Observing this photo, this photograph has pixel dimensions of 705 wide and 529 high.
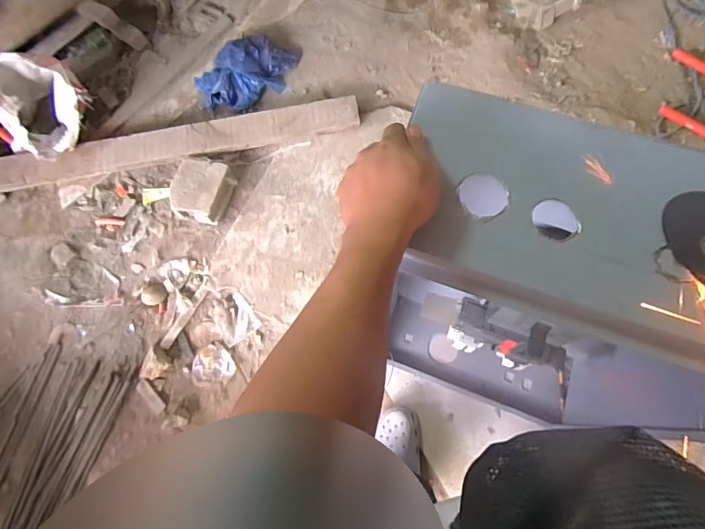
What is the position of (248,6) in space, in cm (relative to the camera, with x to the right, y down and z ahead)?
(-45.3, -112.3, 184.6)

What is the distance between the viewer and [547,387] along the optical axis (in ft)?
4.393

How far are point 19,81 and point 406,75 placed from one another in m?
1.429

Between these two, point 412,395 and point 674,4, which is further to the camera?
point 674,4

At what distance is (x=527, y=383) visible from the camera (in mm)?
1355

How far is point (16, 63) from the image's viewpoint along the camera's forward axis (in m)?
1.503

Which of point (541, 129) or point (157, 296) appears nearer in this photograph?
point (541, 129)

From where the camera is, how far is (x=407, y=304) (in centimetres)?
143.2

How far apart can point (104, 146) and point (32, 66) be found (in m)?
0.336

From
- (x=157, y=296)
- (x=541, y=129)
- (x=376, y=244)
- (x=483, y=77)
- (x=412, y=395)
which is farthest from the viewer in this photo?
(x=483, y=77)

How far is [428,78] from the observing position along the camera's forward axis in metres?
1.675

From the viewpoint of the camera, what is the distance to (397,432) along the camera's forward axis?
1288 mm

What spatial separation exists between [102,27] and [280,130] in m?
0.996

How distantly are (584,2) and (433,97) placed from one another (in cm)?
183.8

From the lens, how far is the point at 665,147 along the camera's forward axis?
436 millimetres

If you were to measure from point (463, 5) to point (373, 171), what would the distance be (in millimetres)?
1740

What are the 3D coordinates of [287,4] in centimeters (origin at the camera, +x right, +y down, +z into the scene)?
(-27.6, -110.5, 179.7)

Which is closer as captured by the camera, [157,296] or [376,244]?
[376,244]

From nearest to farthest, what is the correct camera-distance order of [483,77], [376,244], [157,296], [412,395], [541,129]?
[376,244], [541,129], [412,395], [157,296], [483,77]

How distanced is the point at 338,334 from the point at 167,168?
5.287ft

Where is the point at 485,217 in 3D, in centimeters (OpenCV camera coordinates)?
(13.0, -4.7, 43.1)

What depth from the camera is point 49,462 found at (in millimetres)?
1390

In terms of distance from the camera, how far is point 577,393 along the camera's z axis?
4.281ft
